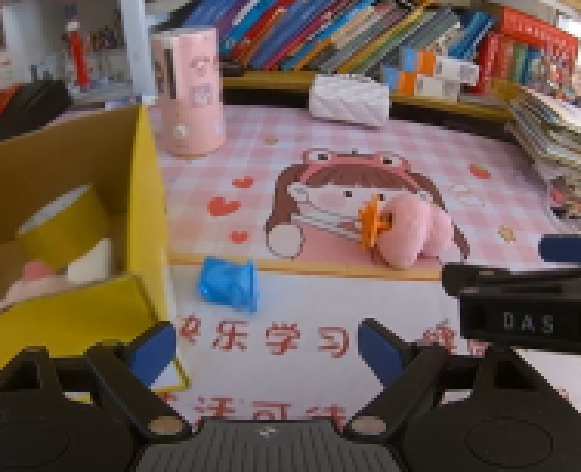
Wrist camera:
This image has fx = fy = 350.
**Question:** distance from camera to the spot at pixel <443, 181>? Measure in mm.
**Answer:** 407 millimeters

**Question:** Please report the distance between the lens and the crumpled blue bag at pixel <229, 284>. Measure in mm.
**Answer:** 247 millimeters

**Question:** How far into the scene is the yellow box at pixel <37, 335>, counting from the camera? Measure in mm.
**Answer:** 127 millimeters

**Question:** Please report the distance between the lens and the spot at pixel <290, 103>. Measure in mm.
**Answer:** 571 millimeters

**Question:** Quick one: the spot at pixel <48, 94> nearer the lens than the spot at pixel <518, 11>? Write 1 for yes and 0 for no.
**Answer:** 0

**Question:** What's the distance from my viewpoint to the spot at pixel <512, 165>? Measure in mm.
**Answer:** 462 millimeters

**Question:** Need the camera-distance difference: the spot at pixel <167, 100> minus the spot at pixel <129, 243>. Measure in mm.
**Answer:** 234 millimeters

